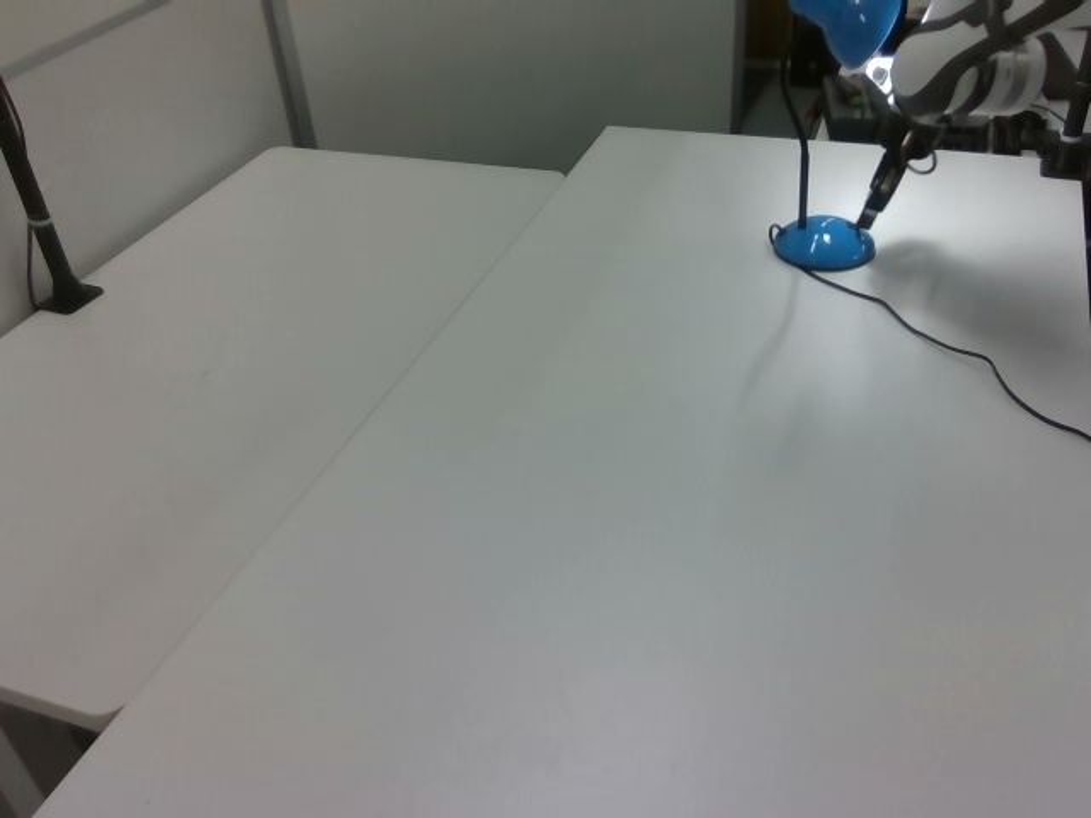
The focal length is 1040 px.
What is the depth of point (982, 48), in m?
1.078
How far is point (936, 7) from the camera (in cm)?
122.4
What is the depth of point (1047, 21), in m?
1.022
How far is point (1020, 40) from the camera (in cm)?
105.4
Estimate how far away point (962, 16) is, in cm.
109.7
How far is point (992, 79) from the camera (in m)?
1.149
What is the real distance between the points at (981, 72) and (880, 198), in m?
0.244
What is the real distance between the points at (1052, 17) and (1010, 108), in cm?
18.2
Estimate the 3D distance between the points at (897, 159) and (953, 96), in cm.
19.6
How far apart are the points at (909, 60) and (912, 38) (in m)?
0.027
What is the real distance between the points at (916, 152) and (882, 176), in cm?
5.2
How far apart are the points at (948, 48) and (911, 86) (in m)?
0.056
